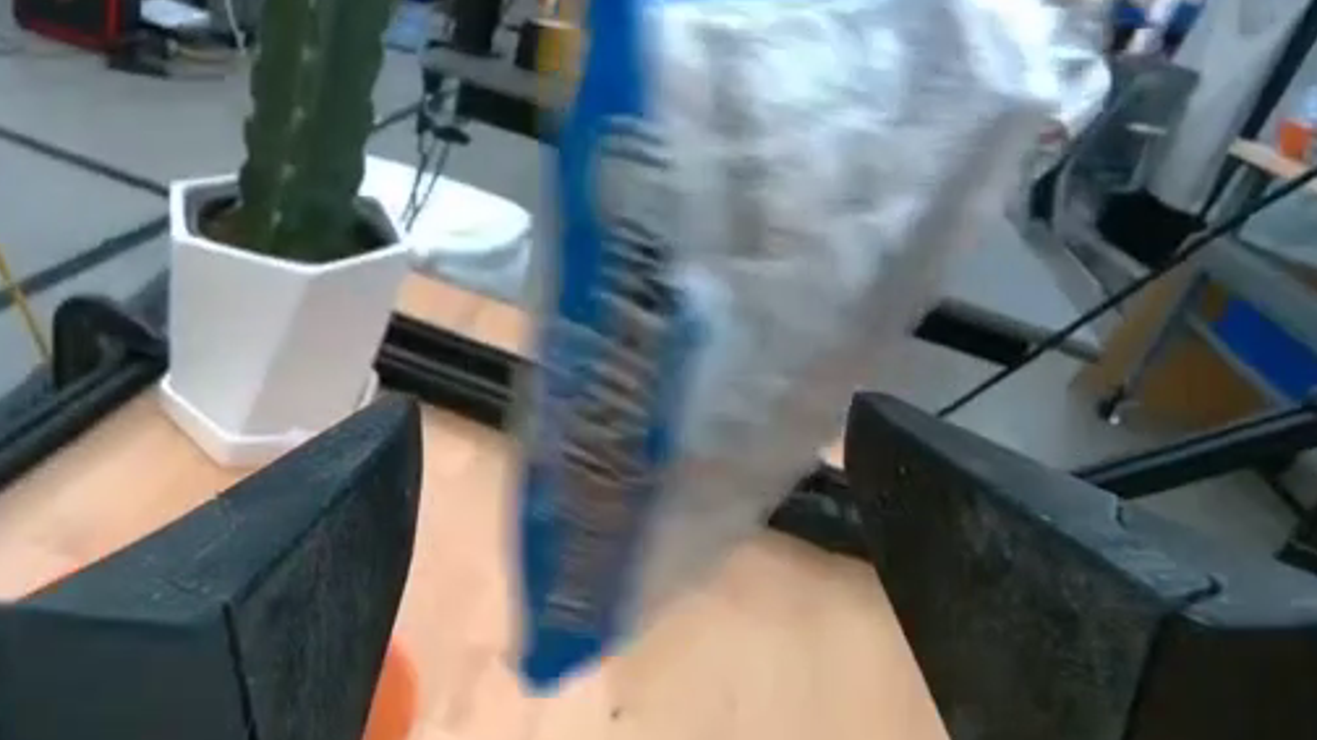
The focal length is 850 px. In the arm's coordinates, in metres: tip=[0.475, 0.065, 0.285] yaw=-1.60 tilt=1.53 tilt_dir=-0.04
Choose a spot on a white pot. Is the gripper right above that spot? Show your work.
White pot: at (278, 328)
Spot straight below the gripper: (644, 446)
Gap right in the image ≈ -0.129 m
Gap up in the image ≈ 0.320 m
Image right, in the arm's axes = (cos(yaw), sin(yaw)) = (cos(-1.60), sin(-1.60)) = (-0.029, -1.000)
Image up, in the arm's axes = (-sin(yaw), cos(yaw)) = (1.000, -0.029)
Move = gap right × image right + gap up × image up = -0.129 × (-0.029, -1.000) + 0.320 × (1.000, -0.029) = (0.324, 0.120) m
Goal = tip + move = (0.475, 0.065) + (0.324, 0.120) = (0.799, 0.185) m
Length of the move = √(0.324² + 0.120²) = 0.346 m
Lined up (within 0.02 m)? 0.346 ≥ 0.02, so no
